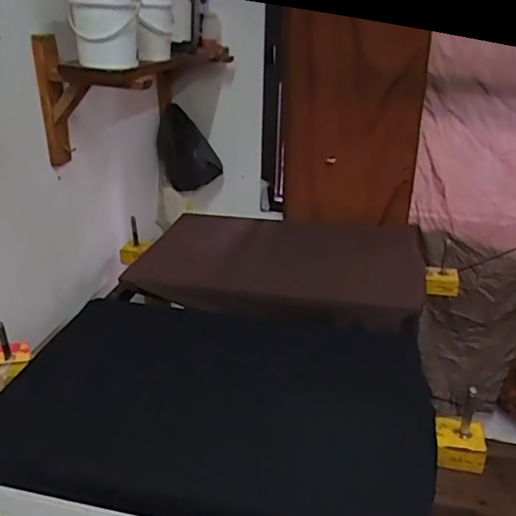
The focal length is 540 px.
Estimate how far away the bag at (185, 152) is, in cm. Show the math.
Edges: (166, 105), (216, 178)
Real size ~ 25.6 cm
Size in pixels = sqrt((216 - 166)**2 + (178 - 105)**2) = 88 px
Depth = focal length * real size / size in pixels = 540 * 25.6 / 88 = 157.1 cm
